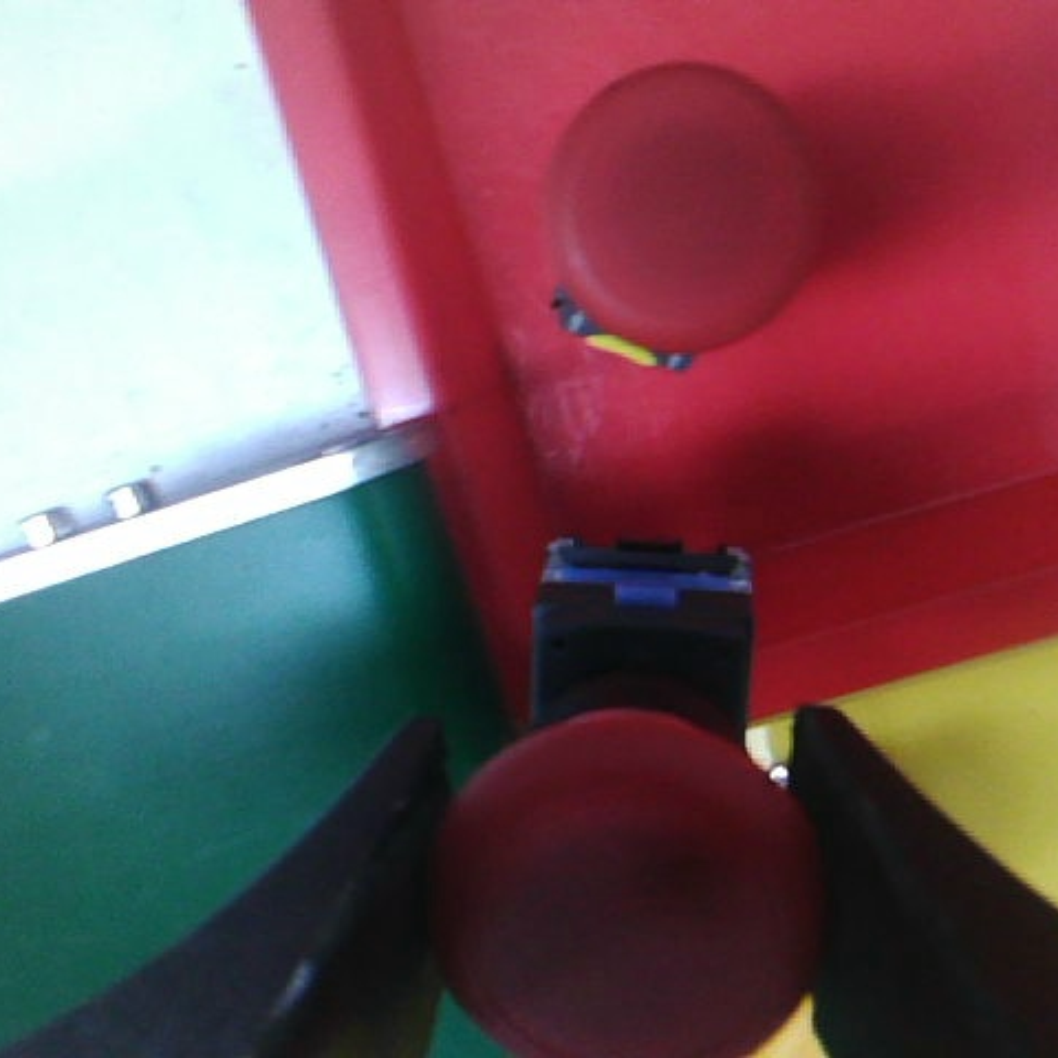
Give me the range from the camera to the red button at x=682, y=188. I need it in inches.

Estimated at 5.9 inches.

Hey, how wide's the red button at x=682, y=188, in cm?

My estimate is 3.7 centimeters.

